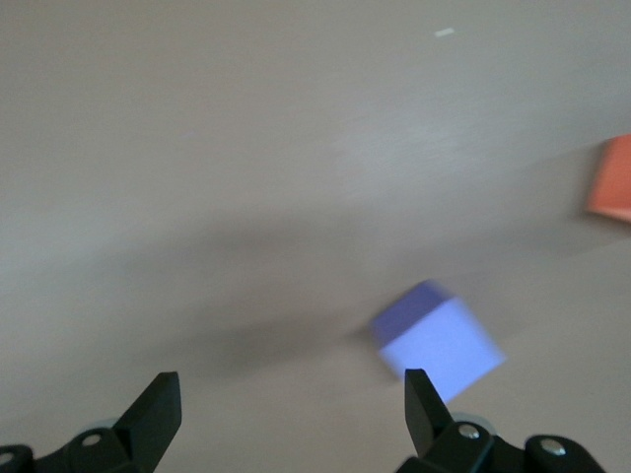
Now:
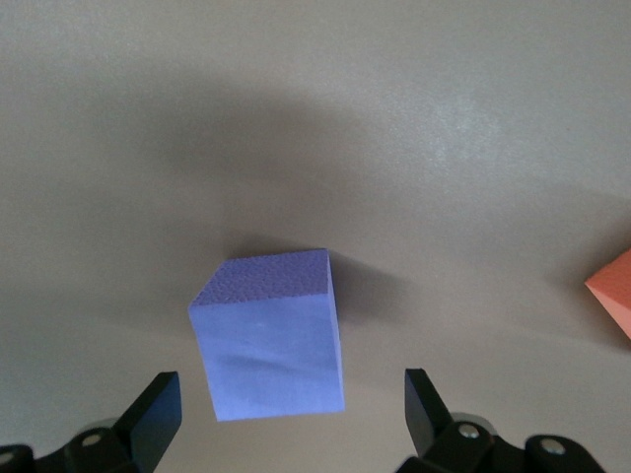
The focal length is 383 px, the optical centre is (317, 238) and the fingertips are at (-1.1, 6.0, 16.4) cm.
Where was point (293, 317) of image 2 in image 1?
[440, 324]
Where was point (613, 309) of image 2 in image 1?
[622, 215]
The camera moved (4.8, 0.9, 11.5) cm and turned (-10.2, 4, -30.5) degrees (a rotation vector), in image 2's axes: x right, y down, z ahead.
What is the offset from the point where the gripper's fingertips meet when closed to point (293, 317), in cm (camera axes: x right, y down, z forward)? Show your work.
Match in image 1: (440, 324)
Lens distortion: small
Without the rotation = (440, 324) rotated by (10.2, -4, 30.5) degrees = (368, 297)
Disparity in x = 368 - 293 = 75 px
Pixels from centre = 368 - 317 = 51 px
Depth = (focal length × move right - pixels from centre × move ahead) / disparity = (383 × 4.8 - 51 × 11.5) / 75 = (1838.4 - 586.5) / 75 = 1251.9 / 75 = 16.7 cm
Right of the camera = (x - centre x) × depth / focal length = (293 - 317) × 16.7 / 383 = -1.0 cm
Down from the camera = (y - centre y) × depth / focal length = (317 - 238) × 16.7 / 383 = 3.4 cm
From the fingertips = (right, down, depth) - fingertips = (-1.0, 3.4, 16.7) - (-1.1, 6.0, 16.4) = (0.1, -2.6, 0.3) cm
Between the fingers? no
